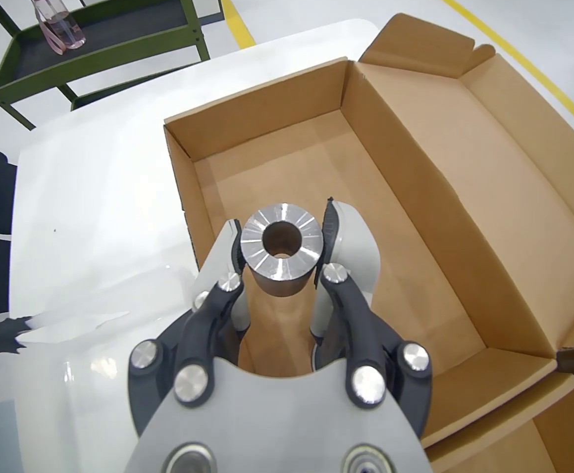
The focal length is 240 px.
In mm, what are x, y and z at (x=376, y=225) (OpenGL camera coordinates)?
(92, 11, -246)

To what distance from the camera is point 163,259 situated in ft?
0.847

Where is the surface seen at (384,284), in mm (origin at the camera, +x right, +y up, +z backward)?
(92, -47, -229)

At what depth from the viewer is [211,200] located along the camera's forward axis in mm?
271

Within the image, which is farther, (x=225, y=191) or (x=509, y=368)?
(x=225, y=191)

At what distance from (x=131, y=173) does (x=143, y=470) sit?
0.327 metres

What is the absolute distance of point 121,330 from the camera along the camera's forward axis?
0.775 ft

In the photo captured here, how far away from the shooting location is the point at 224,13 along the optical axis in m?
1.338

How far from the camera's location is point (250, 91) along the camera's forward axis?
0.231 metres

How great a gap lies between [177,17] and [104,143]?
2.242ft

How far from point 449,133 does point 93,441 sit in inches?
17.65

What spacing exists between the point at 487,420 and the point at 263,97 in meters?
0.324

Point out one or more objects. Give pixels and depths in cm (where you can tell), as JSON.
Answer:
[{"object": "short metal bushing", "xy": [282, 241]}, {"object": "pink bottle", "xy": [56, 14], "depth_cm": 59.2}, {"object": "green cart", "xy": [91, 34], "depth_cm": 68.7}]

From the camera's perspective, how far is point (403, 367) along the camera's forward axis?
0.068 metres

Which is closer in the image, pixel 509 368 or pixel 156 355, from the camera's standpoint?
pixel 156 355

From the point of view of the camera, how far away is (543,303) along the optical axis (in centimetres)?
15.5

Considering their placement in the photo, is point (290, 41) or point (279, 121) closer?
point (279, 121)

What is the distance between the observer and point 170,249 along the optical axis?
10.28 inches
